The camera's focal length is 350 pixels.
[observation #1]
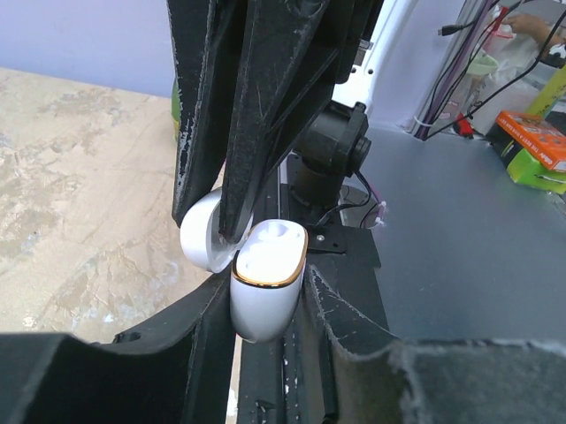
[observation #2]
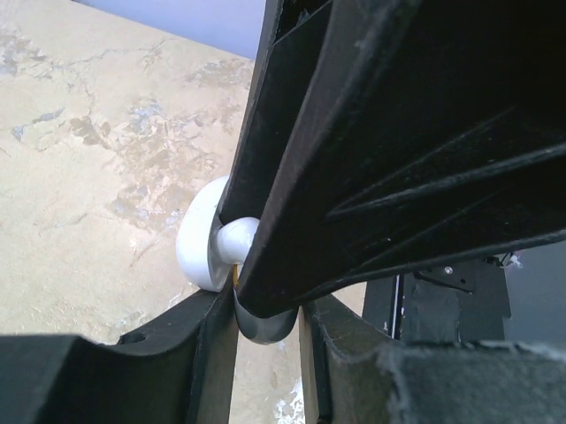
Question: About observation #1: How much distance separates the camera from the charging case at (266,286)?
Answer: about 10.5 cm

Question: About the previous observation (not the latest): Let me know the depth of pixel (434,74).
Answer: about 65.0 cm

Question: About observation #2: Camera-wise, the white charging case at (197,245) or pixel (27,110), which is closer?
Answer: the white charging case at (197,245)

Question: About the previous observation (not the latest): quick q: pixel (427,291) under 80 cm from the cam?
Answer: yes

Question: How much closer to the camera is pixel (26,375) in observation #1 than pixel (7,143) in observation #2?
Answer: 37.1 cm

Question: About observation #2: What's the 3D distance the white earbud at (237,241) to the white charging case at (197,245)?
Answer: about 1.2 cm

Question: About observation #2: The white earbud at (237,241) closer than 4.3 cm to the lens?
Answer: no

